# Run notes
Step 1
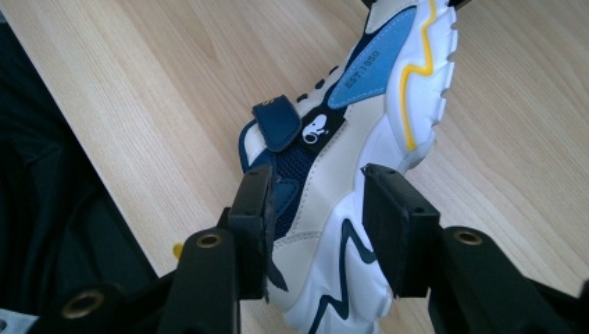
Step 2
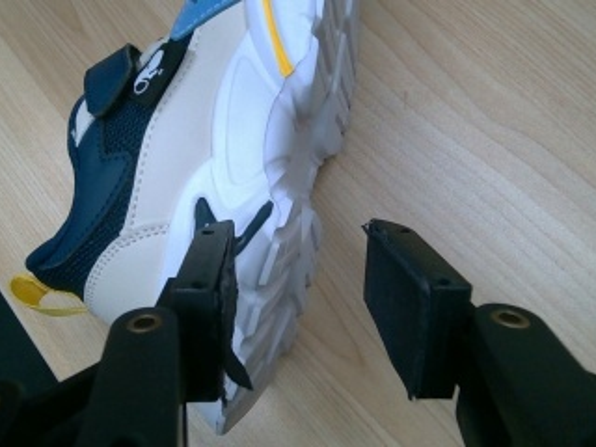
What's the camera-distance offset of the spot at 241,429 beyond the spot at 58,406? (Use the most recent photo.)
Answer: 0.122 m
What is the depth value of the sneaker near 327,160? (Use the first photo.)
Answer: 0.146 m
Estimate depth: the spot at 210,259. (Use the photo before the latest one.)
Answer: 0.062 m
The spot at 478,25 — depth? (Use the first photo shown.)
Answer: 0.251 m
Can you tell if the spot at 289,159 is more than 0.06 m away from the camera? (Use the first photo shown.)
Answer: yes
